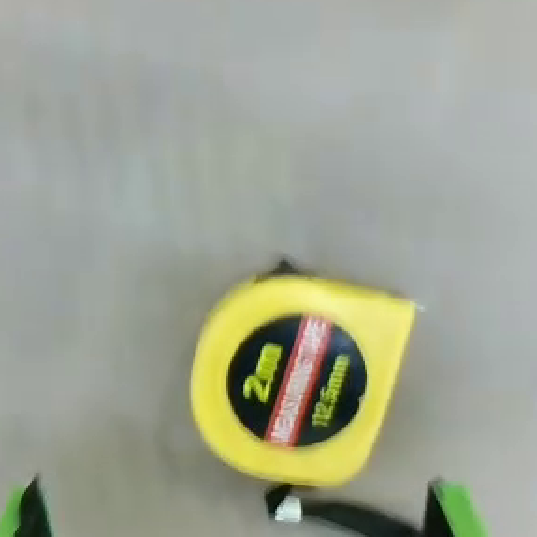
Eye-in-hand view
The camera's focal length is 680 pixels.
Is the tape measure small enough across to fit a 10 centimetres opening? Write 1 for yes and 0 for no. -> 1
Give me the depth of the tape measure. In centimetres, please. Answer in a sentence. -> In this image, the depth of the tape measure is roughly 18.7 centimetres.
